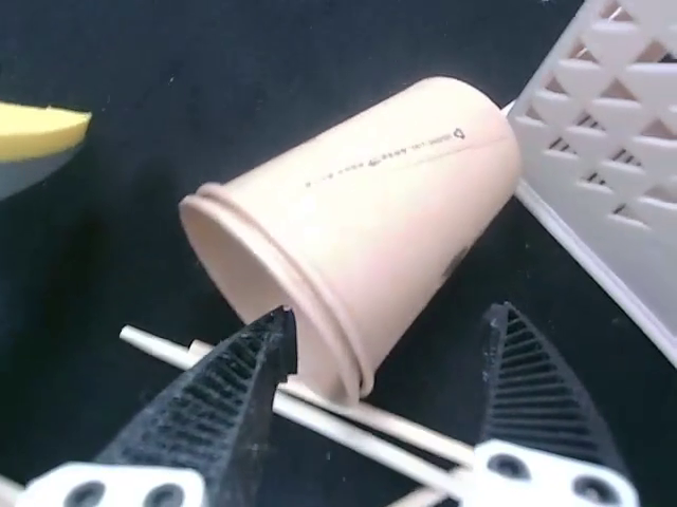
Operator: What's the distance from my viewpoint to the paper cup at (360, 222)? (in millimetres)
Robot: About 122 millimetres.
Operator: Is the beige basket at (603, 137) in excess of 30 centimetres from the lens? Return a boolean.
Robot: false
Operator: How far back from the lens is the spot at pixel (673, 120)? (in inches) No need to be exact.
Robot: 5 inches from the camera.
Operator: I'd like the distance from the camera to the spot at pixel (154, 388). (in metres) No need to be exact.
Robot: 0.16 metres.
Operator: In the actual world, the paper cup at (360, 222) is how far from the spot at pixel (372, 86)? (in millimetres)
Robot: Looks like 99 millimetres.
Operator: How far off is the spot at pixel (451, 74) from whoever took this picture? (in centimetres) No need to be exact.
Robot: The depth is 20 centimetres.
